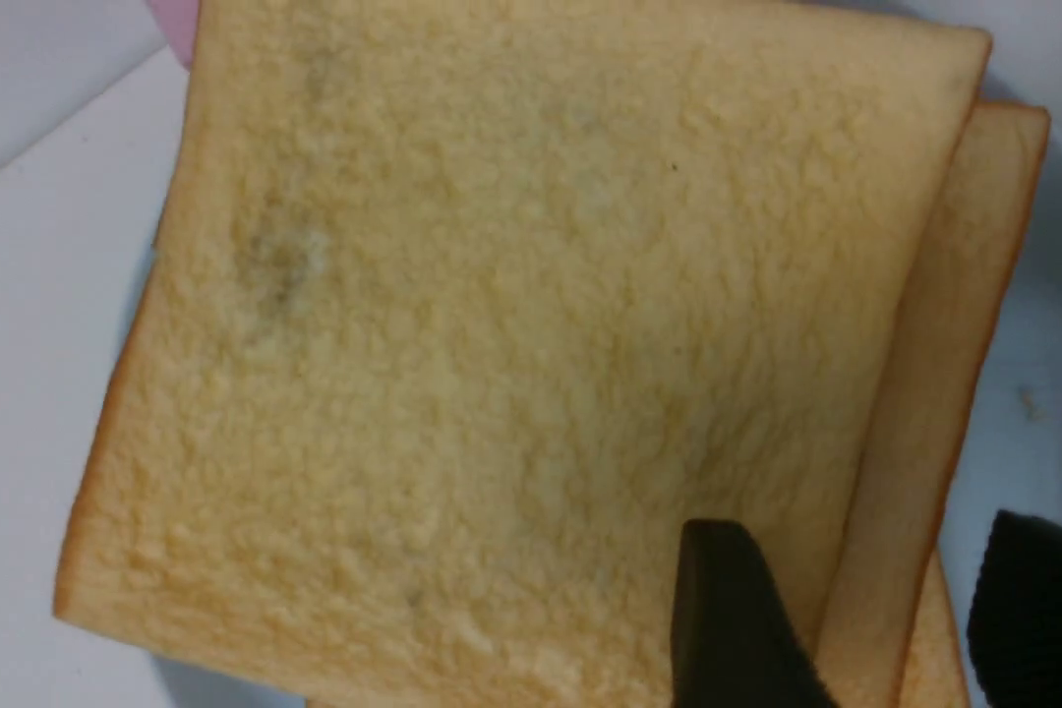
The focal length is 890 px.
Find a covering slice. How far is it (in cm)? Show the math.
Position in the image: (512, 344)
Edge pixels: (158, 238), (866, 422)
Apparent span = sqrt((866 - 158)^2 + (422 - 238)^2) = 732 px
Real span: about 11.1 cm
Distance = focal length * real span / apparent span = 890 * 11.1 / 732 = 13.5 cm
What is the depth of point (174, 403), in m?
0.14
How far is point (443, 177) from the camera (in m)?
0.13
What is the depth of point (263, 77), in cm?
13.9
